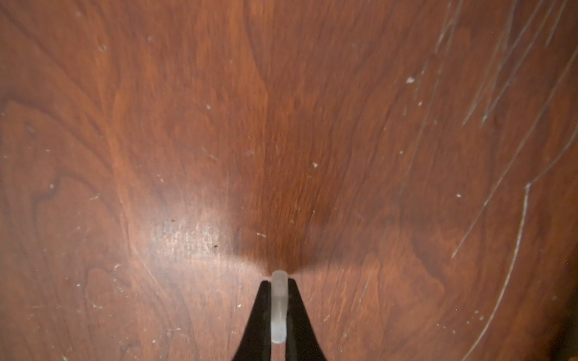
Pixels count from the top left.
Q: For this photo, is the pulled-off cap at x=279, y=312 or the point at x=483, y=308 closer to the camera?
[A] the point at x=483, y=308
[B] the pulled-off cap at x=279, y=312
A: [B] the pulled-off cap at x=279, y=312
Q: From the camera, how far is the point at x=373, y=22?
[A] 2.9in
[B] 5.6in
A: [A] 2.9in
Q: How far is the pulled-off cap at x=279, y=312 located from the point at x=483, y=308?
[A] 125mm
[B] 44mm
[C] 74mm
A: [A] 125mm
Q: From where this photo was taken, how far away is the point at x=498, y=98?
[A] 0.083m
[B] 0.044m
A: [A] 0.083m
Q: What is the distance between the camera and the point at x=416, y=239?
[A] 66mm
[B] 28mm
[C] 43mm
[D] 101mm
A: [D] 101mm
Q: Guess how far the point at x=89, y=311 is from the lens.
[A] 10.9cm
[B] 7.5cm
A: [A] 10.9cm
